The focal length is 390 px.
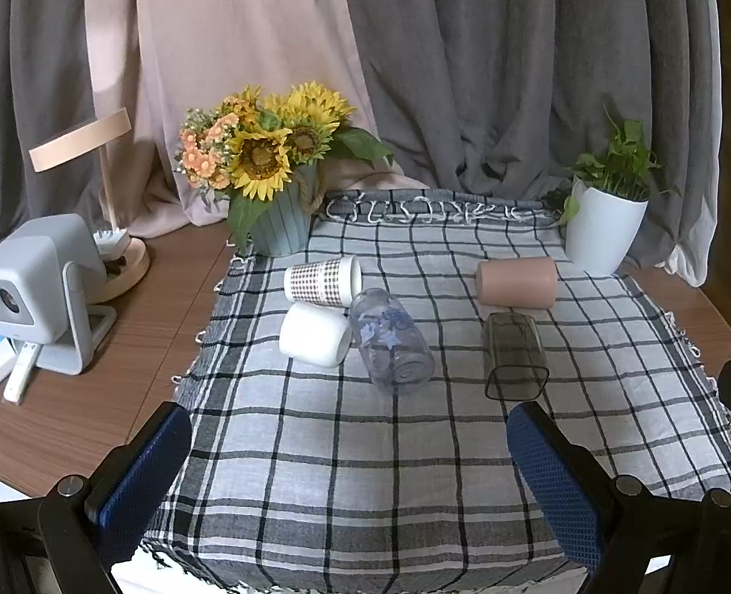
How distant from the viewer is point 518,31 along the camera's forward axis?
1.565ft

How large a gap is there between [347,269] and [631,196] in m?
0.472

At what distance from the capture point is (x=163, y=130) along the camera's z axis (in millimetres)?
610

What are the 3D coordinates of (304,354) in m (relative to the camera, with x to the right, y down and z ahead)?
(-0.066, 0.062, 0.412)

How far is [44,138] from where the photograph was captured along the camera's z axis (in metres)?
0.516

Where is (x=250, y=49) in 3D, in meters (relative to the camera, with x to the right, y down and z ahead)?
(-0.188, -0.412, 0.525)

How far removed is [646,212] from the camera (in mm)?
576

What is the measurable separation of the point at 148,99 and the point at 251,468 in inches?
25.87

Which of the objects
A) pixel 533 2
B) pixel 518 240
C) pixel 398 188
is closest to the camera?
pixel 533 2

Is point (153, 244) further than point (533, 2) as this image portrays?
Yes

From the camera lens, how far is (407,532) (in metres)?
0.283

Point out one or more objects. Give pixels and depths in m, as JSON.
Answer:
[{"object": "checked cloth", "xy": [354, 465], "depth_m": 0.337}]

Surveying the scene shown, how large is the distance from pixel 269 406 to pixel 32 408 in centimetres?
34.6

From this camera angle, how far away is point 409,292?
544 mm

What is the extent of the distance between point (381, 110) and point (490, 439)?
0.590 metres

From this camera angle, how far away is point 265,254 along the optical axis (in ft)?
2.053

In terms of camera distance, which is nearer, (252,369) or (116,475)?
(116,475)

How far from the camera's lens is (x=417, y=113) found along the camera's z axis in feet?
1.991
